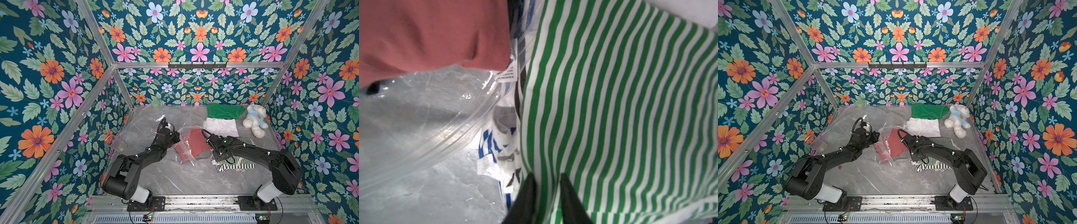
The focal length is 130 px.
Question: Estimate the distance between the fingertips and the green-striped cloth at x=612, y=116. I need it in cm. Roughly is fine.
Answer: 9 cm

